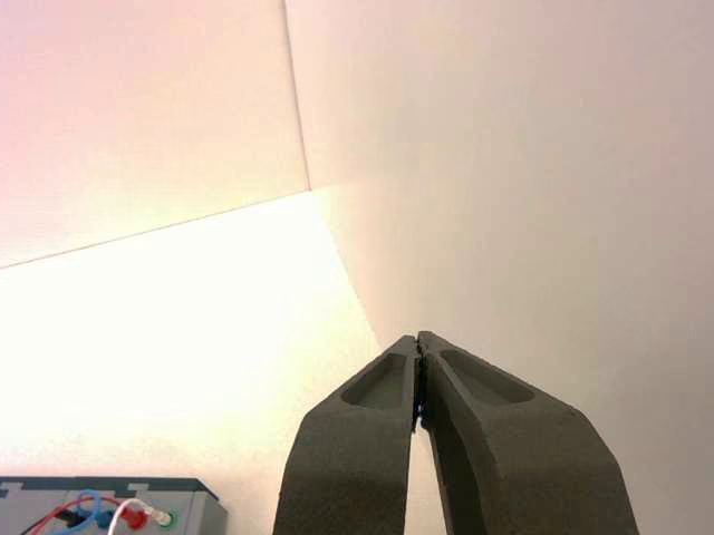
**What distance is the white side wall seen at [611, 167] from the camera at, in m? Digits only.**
0.173

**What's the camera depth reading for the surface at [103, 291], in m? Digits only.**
0.628

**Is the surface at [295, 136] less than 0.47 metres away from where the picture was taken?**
Nope.

